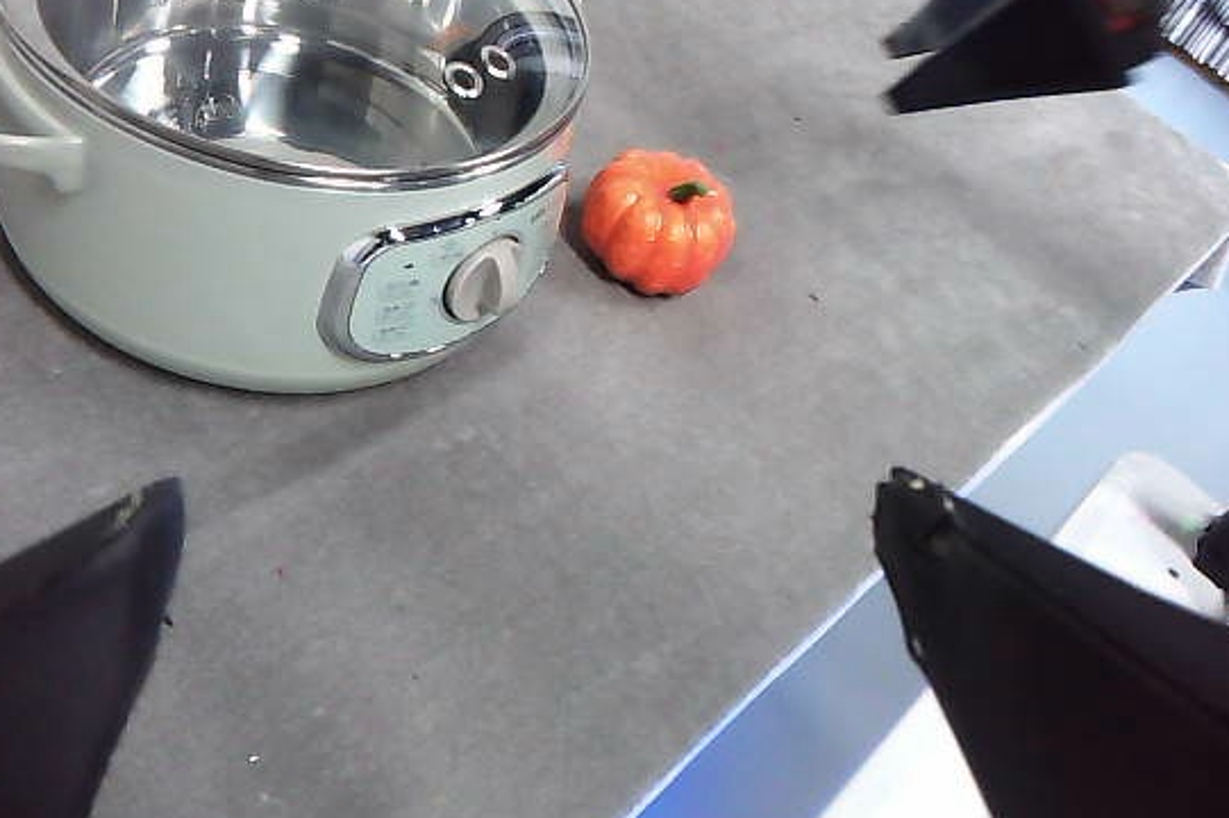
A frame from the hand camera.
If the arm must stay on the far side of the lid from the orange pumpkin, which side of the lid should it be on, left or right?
left
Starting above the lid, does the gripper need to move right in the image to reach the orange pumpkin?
yes
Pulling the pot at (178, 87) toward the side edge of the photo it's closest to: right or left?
left
